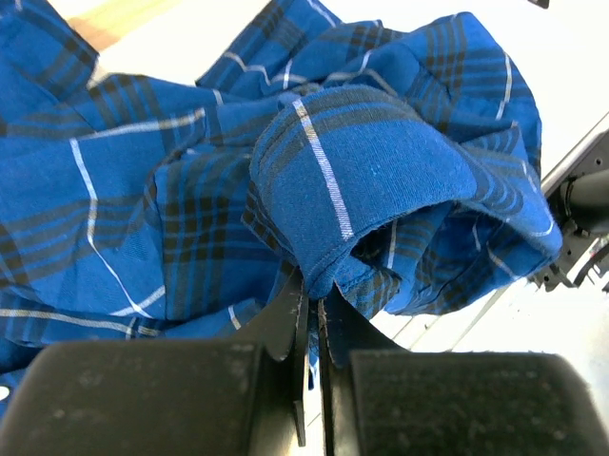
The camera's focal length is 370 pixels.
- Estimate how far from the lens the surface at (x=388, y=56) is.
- 0.273 metres.
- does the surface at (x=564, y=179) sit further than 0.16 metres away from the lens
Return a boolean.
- true
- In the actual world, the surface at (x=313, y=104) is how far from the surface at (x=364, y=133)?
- My estimate is 0.021 metres.
